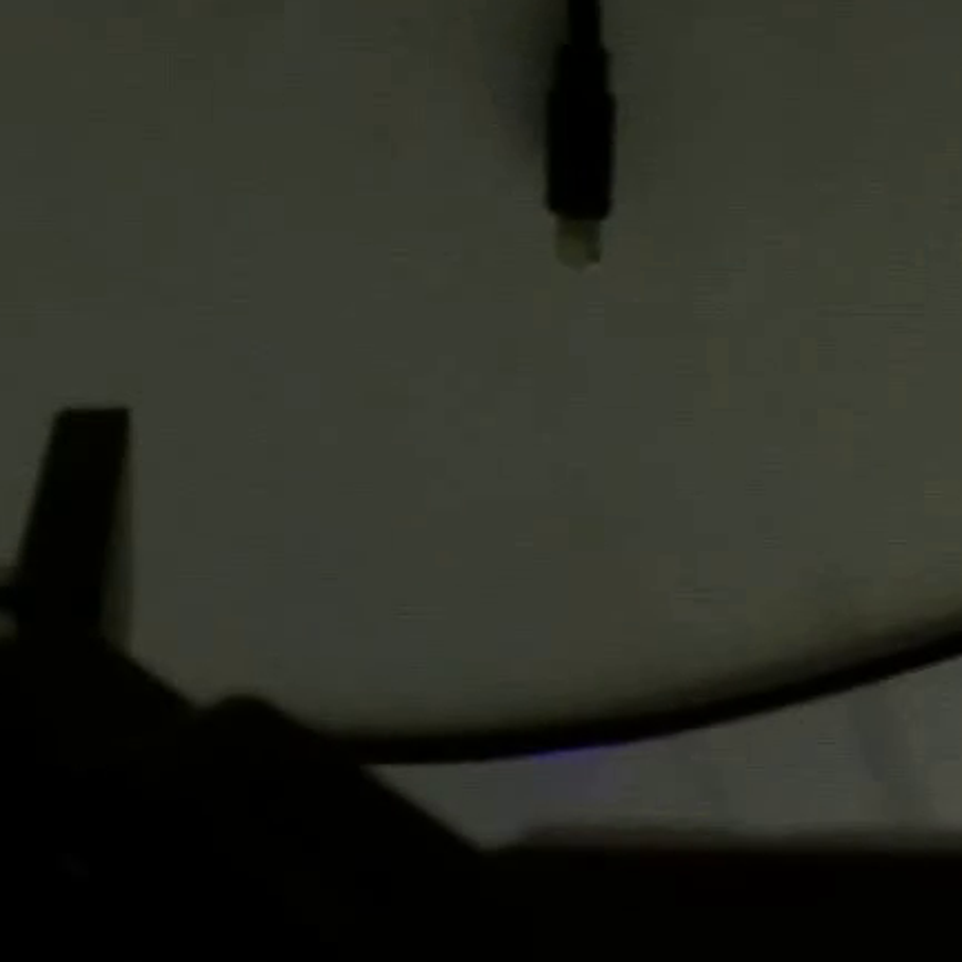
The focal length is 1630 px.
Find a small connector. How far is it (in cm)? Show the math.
Pixel: (576, 114)
Endpoints: (579, 43), (579, 265)
Apparent span = 265 - 43 = 222 px
True span ≈ 2.8 cm
Distance from the camera = focal length * true span / apparent span = 1630 * 2.8 / 222 = 20.6 cm
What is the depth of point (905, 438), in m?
0.218
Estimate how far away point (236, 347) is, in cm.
21.6
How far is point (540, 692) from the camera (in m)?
0.243
